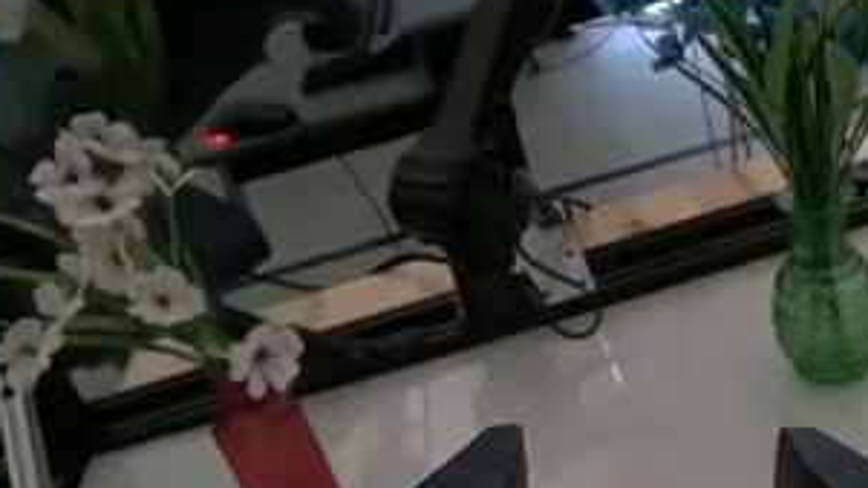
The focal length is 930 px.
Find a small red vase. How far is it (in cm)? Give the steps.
Position in the image: (263, 434)
Endpoints: (235, 471), (312, 433)
Size in pixels = √((312 − 235)² + (471 − 433)²) = 86 px
Real size ≈ 5.4 cm
Depth = focal length × real size ÷ size in pixels = 930 × 5.4 ÷ 86 = 58.4 cm
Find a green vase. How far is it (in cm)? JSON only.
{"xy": [829, 290], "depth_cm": 60.5}
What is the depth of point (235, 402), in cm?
58.0
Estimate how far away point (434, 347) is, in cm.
77.4
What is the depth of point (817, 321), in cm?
61.5
